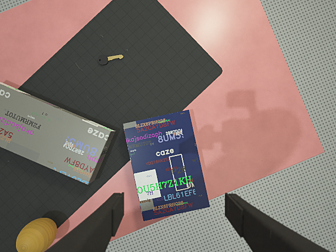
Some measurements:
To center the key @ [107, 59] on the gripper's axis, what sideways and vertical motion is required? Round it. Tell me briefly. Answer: Translate 12 centimetres to the left and 19 centimetres up.
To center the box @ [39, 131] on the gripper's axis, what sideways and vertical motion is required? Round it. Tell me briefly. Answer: Translate 23 centimetres to the left and 5 centimetres up.
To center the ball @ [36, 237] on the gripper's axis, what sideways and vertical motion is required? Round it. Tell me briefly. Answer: Translate 22 centimetres to the left and 12 centimetres down.
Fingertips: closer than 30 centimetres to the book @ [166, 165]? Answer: yes
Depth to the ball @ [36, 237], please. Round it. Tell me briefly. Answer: I'd say 25 centimetres.
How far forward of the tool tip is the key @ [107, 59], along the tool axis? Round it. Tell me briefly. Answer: 19 centimetres.
